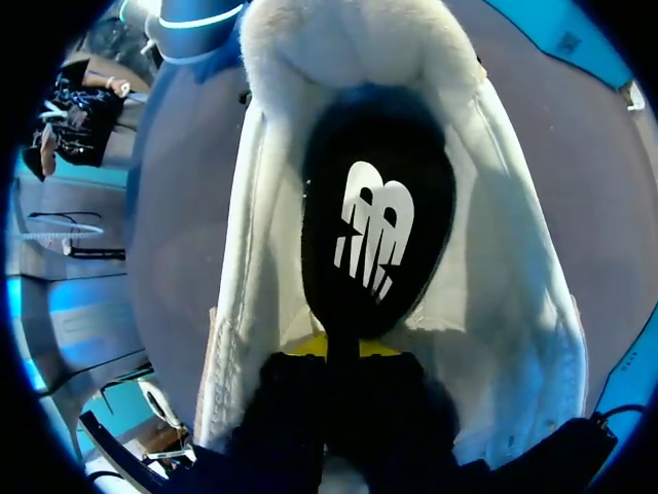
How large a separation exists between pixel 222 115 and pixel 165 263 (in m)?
0.166

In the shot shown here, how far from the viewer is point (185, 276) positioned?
16.7 centimetres

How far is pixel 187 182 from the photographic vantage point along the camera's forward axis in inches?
6.54

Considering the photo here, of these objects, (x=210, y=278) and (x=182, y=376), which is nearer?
(x=210, y=278)

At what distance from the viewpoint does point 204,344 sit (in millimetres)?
165

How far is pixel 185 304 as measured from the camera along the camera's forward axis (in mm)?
169

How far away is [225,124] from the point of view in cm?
15.5

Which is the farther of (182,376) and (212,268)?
(182,376)

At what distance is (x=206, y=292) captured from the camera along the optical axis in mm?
161

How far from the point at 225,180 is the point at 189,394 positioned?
0.263m

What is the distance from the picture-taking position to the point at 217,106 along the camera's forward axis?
159mm

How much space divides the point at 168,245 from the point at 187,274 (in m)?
0.048

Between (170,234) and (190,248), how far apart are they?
1.72 inches

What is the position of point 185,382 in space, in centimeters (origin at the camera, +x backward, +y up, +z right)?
(-17.9, -16.1, -19.6)

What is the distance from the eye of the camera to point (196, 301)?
0.539 feet

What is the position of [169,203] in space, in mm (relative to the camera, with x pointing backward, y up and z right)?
(-174, 54, -188)

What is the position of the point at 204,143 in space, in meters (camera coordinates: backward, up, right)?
(-0.162, 0.108, -0.138)

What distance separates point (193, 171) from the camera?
16.4cm

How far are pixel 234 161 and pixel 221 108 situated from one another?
3.09 inches

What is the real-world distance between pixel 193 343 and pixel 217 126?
21.8 cm
